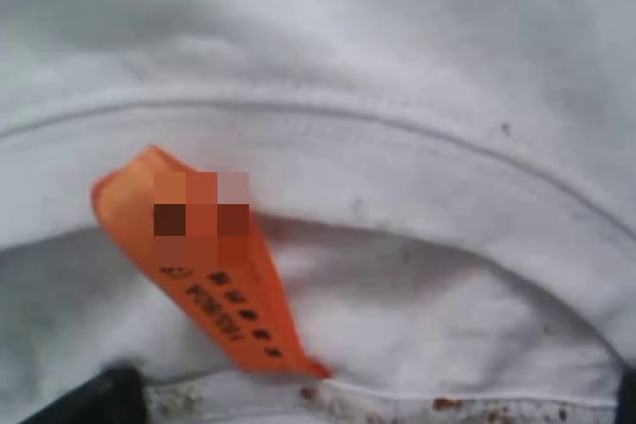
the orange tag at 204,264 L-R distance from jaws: 0.030 m left
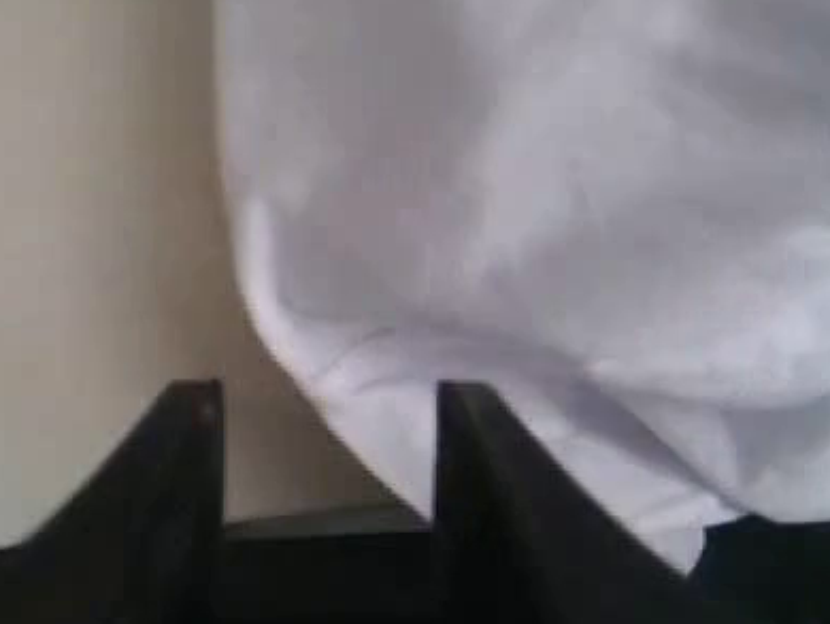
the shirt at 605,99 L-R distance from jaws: 0.057 m right
